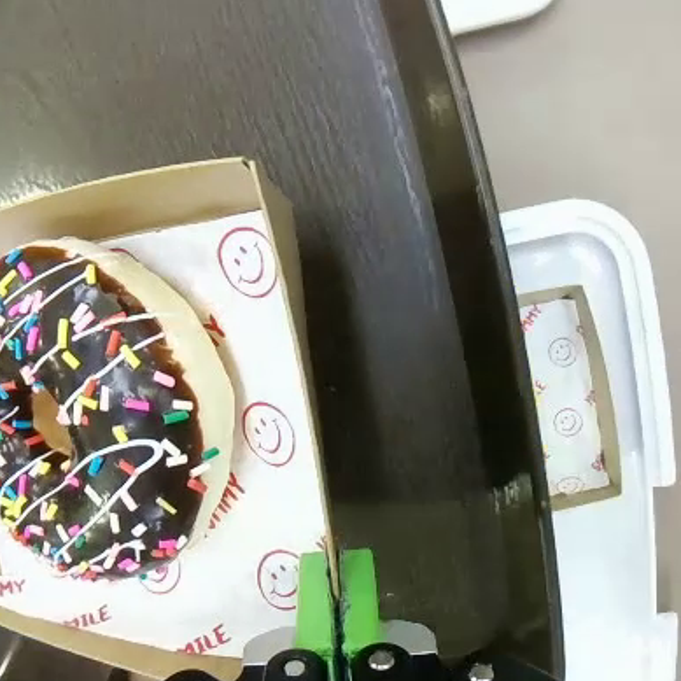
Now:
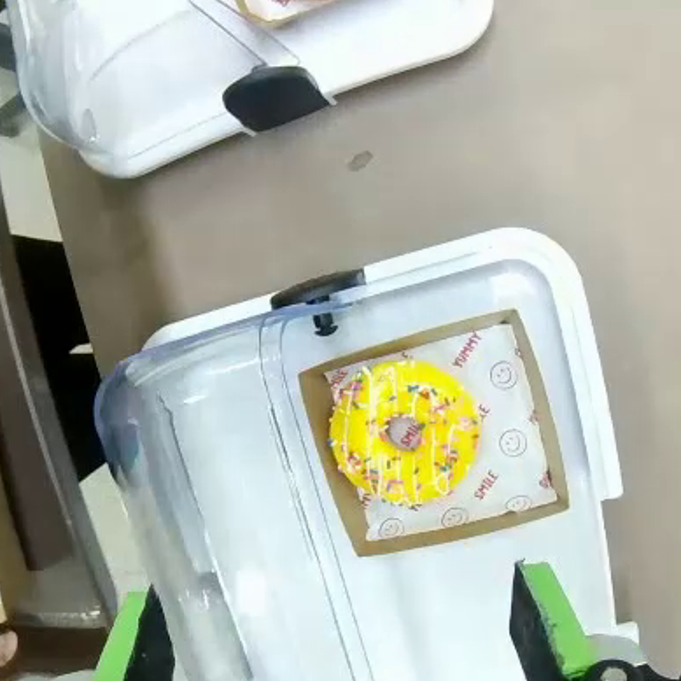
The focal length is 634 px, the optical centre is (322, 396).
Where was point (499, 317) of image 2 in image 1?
[563, 292]
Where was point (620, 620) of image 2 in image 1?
[661, 609]
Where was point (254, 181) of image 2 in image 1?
hidden
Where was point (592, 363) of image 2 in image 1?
[655, 346]
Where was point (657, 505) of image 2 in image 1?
out of view
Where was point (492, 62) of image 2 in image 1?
[566, 27]
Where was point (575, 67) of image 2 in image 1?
[650, 38]
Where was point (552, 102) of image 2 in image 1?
[626, 73]
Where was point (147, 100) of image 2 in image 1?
hidden
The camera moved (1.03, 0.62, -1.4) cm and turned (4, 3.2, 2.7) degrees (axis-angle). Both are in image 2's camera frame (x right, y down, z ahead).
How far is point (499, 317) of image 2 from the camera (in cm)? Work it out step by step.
Match in image 1: (563, 292)
Lens distortion: too large to triangulate
Depth ≈ 37.1 cm
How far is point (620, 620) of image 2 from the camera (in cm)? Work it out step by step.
Match in image 1: (661, 609)
Lens distortion: too large to triangulate
Depth ≈ 40.8 cm
